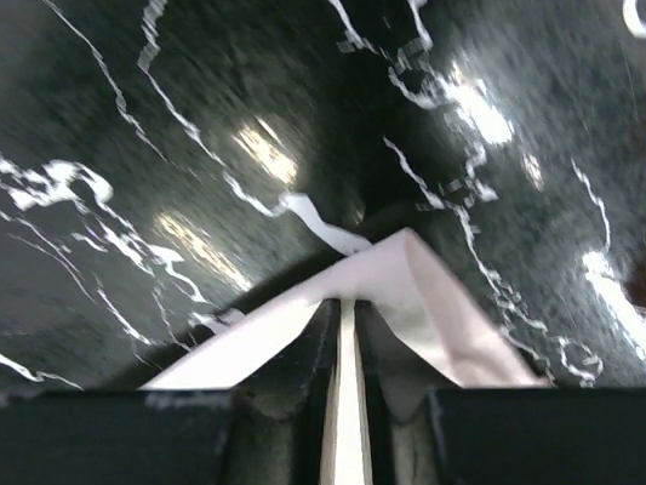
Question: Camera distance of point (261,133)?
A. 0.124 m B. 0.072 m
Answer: A

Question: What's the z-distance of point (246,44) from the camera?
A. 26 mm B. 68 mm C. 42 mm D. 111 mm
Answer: D

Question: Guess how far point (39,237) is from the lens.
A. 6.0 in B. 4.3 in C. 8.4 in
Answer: A

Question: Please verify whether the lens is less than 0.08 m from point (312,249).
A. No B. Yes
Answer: A

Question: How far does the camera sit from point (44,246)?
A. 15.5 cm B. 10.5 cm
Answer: A

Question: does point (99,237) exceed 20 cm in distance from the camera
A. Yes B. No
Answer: B

